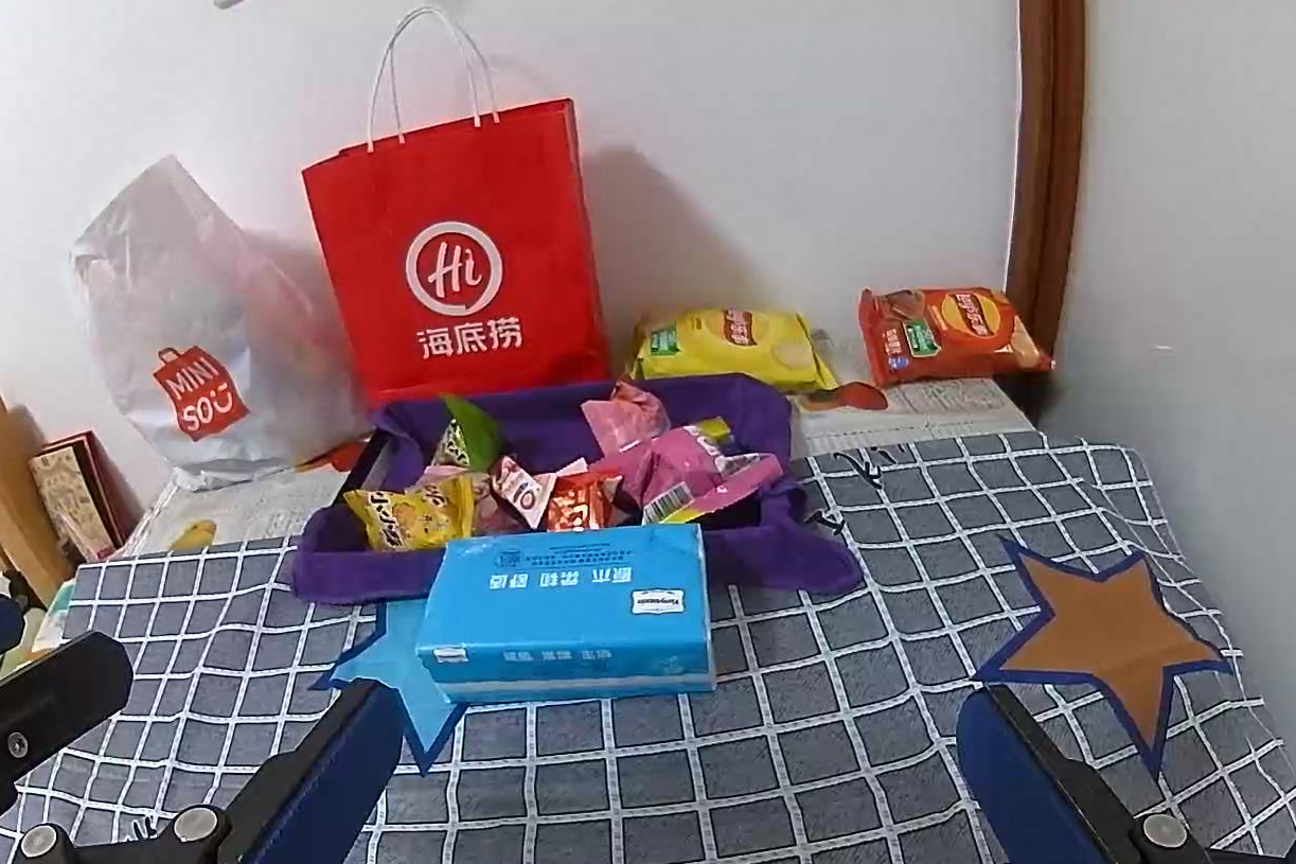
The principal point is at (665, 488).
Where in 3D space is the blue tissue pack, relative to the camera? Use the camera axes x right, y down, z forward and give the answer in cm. (-4.4, 5.7, 32.5)
